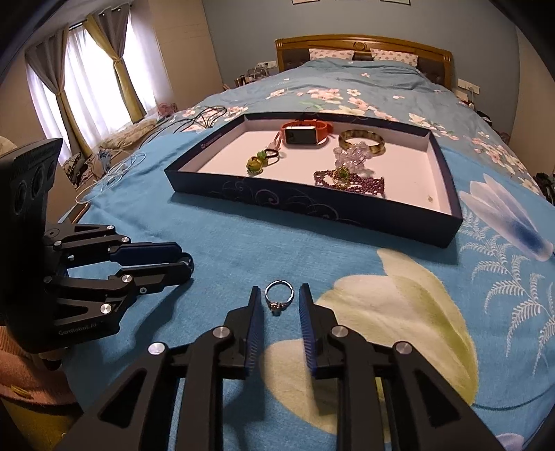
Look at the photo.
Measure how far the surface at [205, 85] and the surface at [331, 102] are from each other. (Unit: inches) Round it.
That's roughly 98 in.
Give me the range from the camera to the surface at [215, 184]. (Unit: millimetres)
Roughly 196 mm from the viewpoint.
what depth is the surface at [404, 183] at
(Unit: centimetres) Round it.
The depth is 19 cm.
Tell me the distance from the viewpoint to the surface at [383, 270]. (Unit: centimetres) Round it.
Depth: 13 cm.
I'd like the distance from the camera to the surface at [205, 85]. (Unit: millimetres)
Roughly 2088 mm from the viewpoint.
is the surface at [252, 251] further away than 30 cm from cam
No
